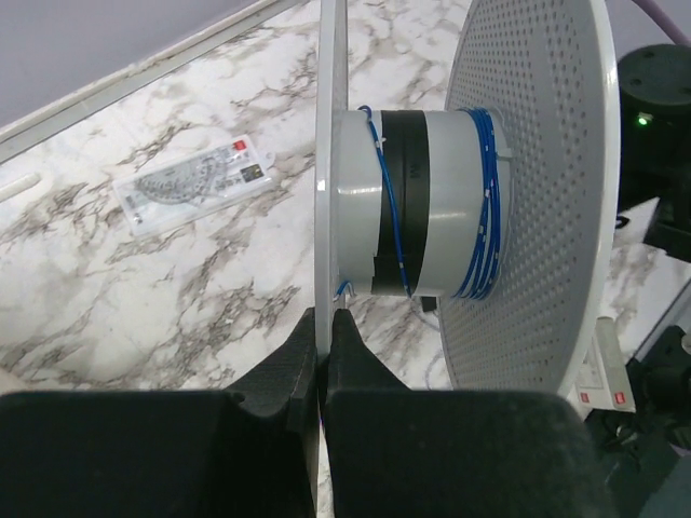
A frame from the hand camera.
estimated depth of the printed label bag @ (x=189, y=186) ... 51.8 centimetres.
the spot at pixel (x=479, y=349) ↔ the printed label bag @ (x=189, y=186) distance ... 44.4 centimetres.
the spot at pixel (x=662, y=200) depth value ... 30.3 centimetres.
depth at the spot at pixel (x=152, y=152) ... 52.1 centimetres.
